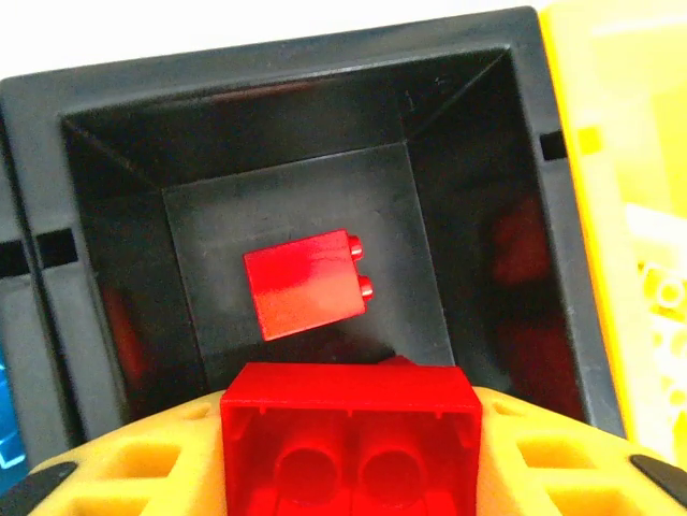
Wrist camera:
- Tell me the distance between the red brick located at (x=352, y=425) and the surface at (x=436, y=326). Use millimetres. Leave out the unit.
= 106
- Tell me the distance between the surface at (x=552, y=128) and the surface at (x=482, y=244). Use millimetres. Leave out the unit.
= 43
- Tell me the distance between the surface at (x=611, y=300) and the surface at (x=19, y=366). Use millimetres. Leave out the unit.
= 132
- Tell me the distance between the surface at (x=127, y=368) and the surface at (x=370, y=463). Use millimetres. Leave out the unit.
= 55
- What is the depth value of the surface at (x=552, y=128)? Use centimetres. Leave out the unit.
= 10.5
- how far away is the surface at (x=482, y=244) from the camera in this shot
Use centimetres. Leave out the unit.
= 13.6
